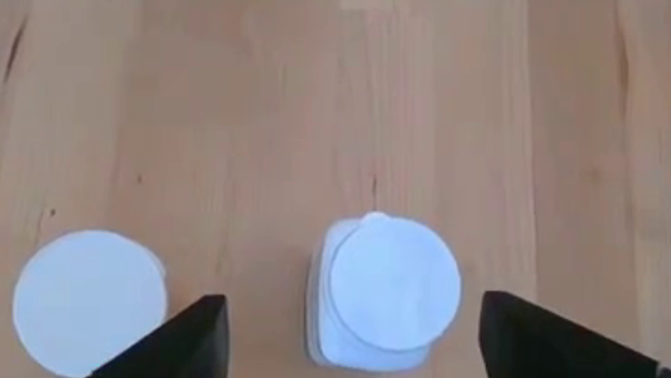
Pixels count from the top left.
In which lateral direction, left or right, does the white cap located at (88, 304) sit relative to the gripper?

Should be left.

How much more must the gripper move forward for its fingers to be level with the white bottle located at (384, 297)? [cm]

5.8 centimeters ahead.

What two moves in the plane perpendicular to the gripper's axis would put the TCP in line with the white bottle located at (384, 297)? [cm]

Move the gripper 1.1 centimeters right and 2.6 centimeters down.

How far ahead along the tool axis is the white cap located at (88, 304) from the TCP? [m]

About 0.064 meters along the axis.

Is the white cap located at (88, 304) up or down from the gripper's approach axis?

In the gripper frame, the vertical direction toward the white cap located at (88, 304) is down.

